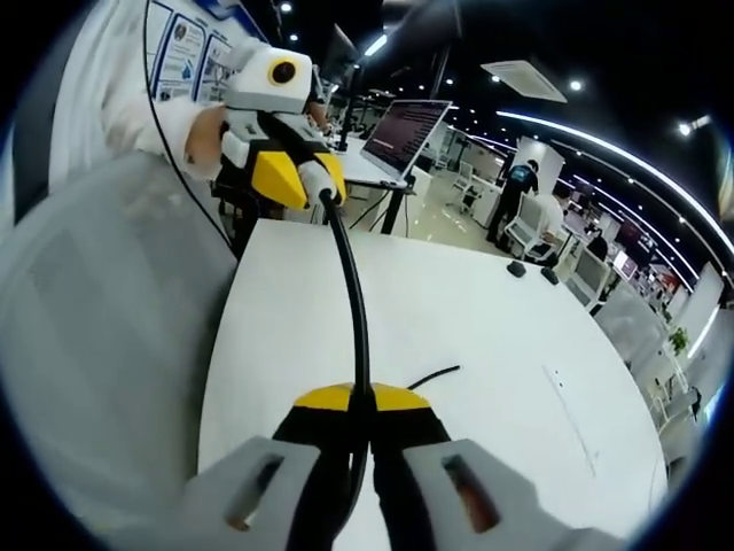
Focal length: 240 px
Is the point at (375, 389) nearer the camera than the point at (170, 300), or is it the reverse? Answer in a sentence.
The closer one is the point at (375, 389).
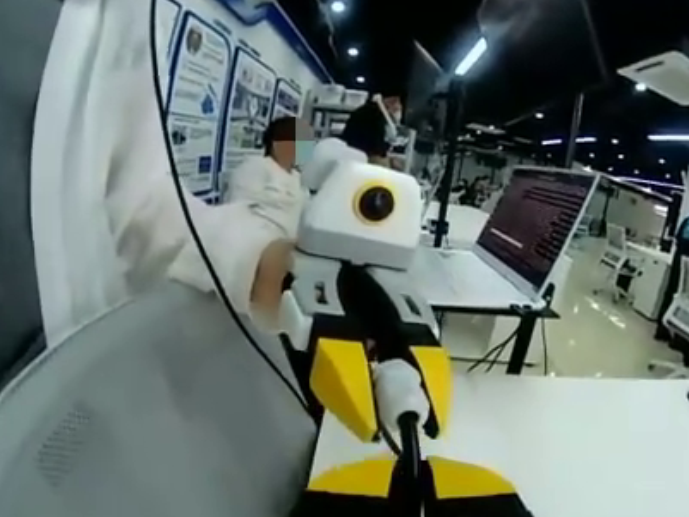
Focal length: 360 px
Is the point at (504, 265) nearer the camera than the point at (260, 102), or is it the reverse? Answer in a sentence.
The closer one is the point at (504, 265).
